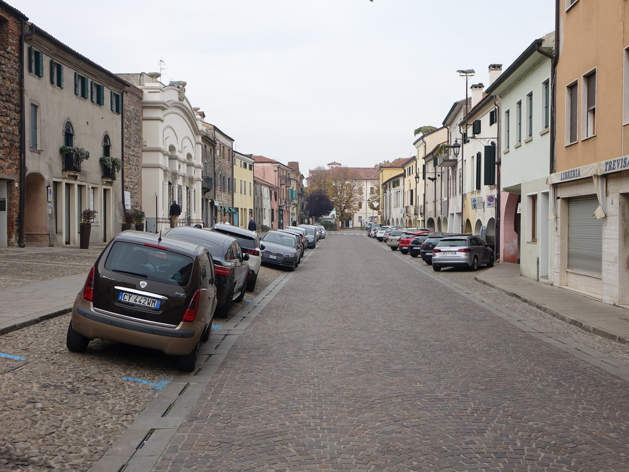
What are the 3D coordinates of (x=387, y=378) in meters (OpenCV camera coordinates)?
(0.79, 1.55, 7.03)

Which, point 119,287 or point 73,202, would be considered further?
point 73,202

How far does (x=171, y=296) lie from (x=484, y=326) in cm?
610

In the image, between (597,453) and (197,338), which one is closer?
(597,453)

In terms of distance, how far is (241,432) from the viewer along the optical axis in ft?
17.0

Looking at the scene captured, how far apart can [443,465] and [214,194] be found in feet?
184

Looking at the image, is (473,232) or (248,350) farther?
(473,232)

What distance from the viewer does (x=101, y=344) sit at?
27.9 ft

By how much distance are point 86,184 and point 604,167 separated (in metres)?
23.5

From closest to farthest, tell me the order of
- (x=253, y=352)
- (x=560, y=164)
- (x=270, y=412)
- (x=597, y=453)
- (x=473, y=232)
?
(x=597, y=453), (x=270, y=412), (x=253, y=352), (x=560, y=164), (x=473, y=232)

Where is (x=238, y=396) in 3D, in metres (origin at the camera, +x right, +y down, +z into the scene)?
(-0.75, 1.57, 6.37)

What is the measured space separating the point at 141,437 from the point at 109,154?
1191 inches

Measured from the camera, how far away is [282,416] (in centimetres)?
564

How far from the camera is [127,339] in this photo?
23.8ft

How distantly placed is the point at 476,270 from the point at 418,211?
143 ft

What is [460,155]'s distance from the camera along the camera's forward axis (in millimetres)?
41285

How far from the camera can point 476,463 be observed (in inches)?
176

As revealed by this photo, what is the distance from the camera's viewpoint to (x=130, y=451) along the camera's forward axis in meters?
4.77

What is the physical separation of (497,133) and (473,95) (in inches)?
629

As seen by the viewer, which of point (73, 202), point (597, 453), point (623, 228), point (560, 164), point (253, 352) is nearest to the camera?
point (597, 453)

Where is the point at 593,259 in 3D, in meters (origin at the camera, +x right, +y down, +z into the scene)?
(6.78, 0.58, 15.75)

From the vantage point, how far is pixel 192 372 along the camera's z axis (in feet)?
24.6

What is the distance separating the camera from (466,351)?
8.79 metres
